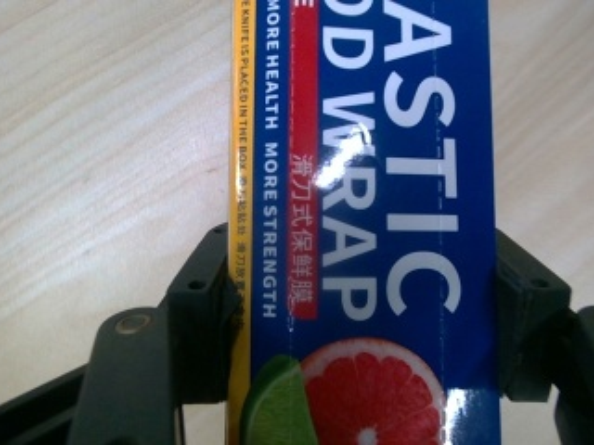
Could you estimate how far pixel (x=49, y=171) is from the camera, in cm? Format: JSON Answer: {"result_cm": 15.2}
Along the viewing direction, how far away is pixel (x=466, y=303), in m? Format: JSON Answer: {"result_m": 0.079}
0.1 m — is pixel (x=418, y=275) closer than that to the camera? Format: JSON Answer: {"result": true}
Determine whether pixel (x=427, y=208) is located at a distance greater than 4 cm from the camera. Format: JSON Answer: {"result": true}
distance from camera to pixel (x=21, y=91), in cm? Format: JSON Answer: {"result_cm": 14.9}
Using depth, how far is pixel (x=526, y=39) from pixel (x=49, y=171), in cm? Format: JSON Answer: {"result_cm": 19.9}
